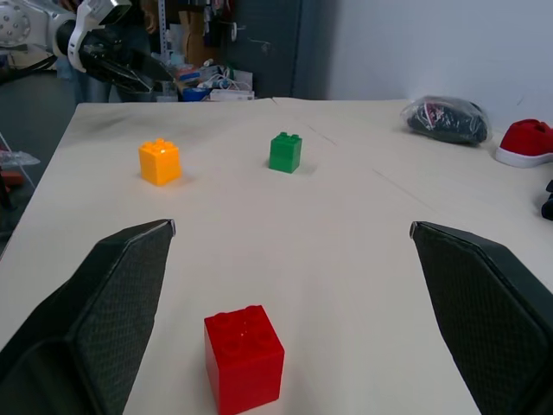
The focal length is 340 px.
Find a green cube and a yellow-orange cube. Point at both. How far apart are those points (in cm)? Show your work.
Green cube: pixel (285, 157), depth ~ 41.6 cm
Yellow-orange cube: pixel (160, 164), depth ~ 34.9 cm
Gap across the image ~ 13.2 cm
Depth gap = 41.6 - 34.9 = 6.7 cm
Distance = sqrt(gap across the image**2 + depth gap**2) = sqrt(13.2**2 + 6.7**2) = 14.8 cm
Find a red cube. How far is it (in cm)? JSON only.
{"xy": [244, 350], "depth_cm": 15.3}
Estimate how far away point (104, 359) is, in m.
0.060
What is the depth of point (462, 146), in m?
0.592
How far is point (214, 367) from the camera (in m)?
0.155
